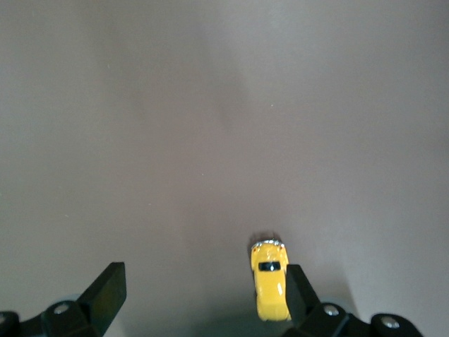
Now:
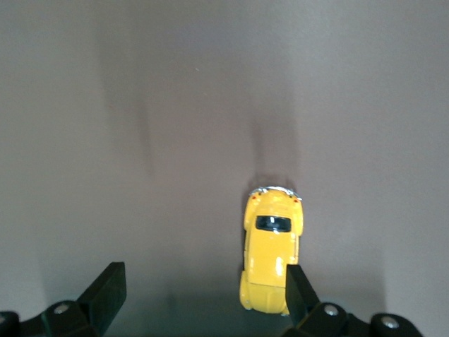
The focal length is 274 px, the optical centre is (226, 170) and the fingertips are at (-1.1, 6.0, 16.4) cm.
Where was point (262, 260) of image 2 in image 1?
[267, 288]
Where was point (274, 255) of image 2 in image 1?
[274, 284]
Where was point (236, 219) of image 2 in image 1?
[246, 264]
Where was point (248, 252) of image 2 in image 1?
[257, 284]
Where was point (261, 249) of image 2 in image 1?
[265, 282]
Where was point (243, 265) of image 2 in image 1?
[256, 293]
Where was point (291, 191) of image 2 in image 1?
[277, 242]
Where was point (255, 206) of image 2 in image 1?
[256, 256]
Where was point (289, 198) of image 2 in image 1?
[277, 247]
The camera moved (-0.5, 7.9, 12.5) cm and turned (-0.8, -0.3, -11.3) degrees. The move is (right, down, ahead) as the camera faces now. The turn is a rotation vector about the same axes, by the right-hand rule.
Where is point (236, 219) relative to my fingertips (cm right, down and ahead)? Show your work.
Same point in image 1: (246, 264)
Lens distortion: small
Corrected for the turn = (246, 264) rotated by (0.8, 0.3, 11.3) degrees = (229, 262)
Parallax in y = 262 - 219 = 43 px
Pixels from centre = 262 - 170 = 92 px
Depth = (focal length * move down - pixels from centre * move ahead) / parallax = (274 * 7.9 - 92 * 12.5) / 43 = (2164.6 - 1150) / 43 = 1014.6 / 43 = 23.6 cm
Right of the camera = (x - centre x) * depth / focal length = (236 - 226) * 23.6 / 274 = 0.9 cm
Down from the camera = (y - centre y) * depth / focal length = (219 - 170) * 23.6 / 274 = 4.2 cm
Offset = (right, down, depth) - fingertips = (0.9, 4.2, 23.6) - (-1.1, 6.0, 16.4) = (2.0, -1.8, 7.2) cm
Between the fingers? no
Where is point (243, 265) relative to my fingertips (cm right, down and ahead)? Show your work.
Same point in image 1: (256, 293)
Lens distortion: small
Corrected for the turn = (256, 293) rotated by (0.8, 0.3, 11.3) degrees = (233, 292)
Parallax in y = 292 - 265 = 27 px
Pixels from centre = 292 - 170 = 122 px
Depth = (focal length * move down - pixels from centre * move ahead) / parallax = (274 * 7.9 - 122 * 12.5) / 27 = (2164.6 - 1525) / 27 = 639.6 / 27 = 23.7 cm
Right of the camera = (x - centre x) * depth / focal length = (243 - 226) * 23.7 / 274 = 1.5 cm
Down from the camera = (y - centre y) * depth / focal length = (265 - 170) * 23.7 / 274 = 8.2 cm
Offset = (right, down, depth) - fingertips = (1.5, 8.2, 23.7) - (-1.1, 6.0, 16.4) = (2.6, 2.2, 7.3) cm
Between the fingers? no
